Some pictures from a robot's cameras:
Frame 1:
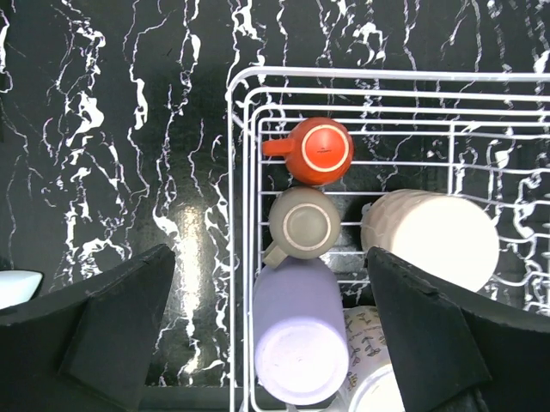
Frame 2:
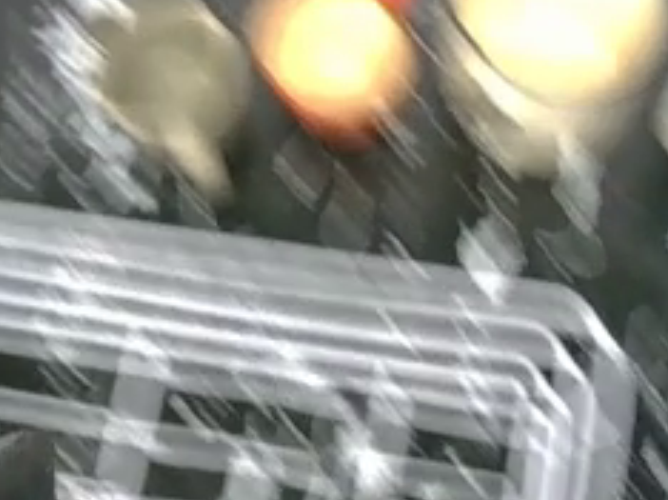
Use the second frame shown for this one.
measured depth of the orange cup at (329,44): 19.7 inches
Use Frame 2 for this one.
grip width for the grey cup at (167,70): 2.6 inches
